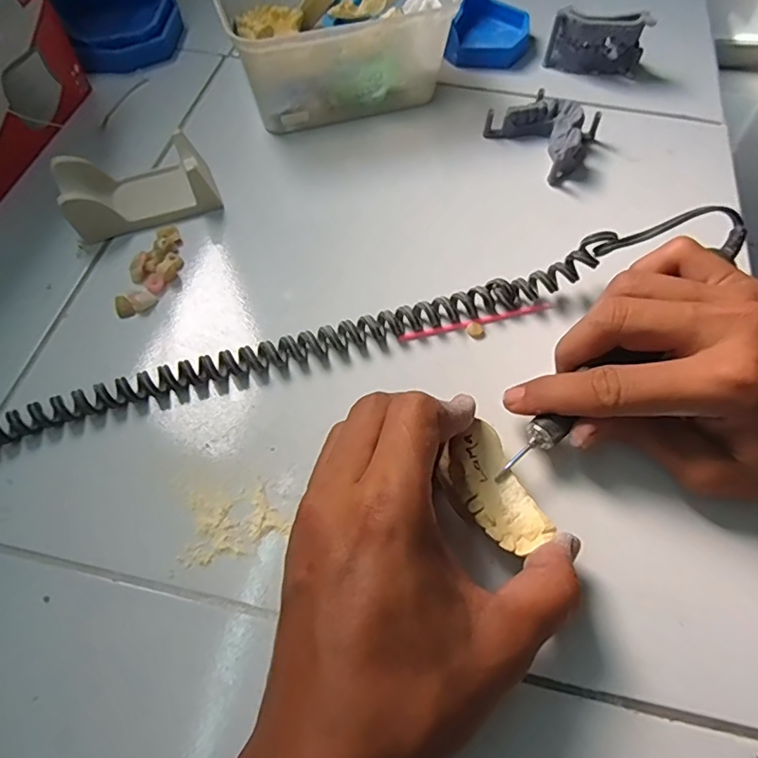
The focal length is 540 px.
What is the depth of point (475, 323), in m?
0.311
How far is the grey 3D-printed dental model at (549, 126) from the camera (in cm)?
38.0
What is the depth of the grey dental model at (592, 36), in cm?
42.0
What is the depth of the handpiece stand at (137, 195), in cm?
34.4
